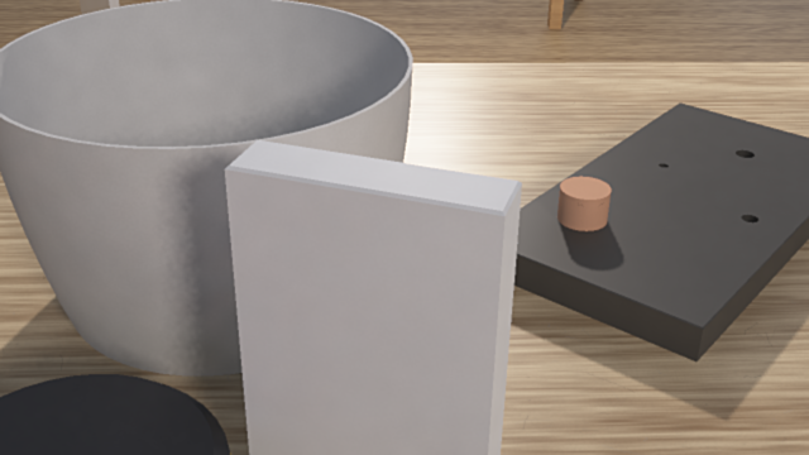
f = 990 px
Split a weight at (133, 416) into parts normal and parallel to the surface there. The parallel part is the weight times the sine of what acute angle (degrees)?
0
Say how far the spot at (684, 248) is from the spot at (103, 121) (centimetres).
24.6
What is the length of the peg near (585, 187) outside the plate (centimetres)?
1.5
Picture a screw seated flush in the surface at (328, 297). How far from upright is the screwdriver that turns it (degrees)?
90
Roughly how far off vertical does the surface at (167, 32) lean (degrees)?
3
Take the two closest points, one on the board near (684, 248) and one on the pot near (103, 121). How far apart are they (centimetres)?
3.8
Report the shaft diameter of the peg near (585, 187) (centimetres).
2.1
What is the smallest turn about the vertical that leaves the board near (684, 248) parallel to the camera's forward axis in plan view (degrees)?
39
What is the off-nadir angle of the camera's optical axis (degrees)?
60
